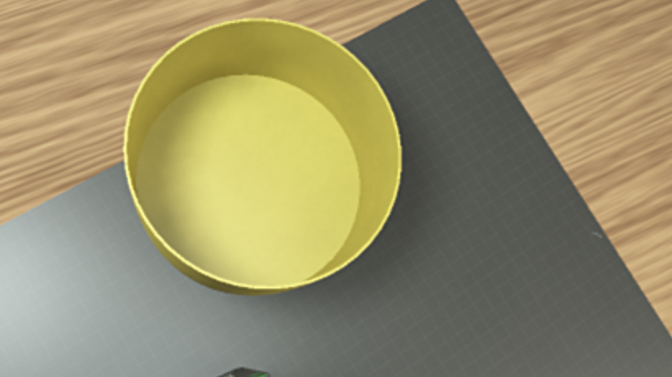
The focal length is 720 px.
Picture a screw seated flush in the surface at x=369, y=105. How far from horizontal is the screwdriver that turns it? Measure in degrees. 0
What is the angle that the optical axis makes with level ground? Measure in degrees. 72
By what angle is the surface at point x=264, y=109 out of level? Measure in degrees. 0
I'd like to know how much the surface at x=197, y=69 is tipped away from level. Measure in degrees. 88
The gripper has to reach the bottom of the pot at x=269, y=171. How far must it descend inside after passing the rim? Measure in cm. 7.4
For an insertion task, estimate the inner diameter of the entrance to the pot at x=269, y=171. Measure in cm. 14.2
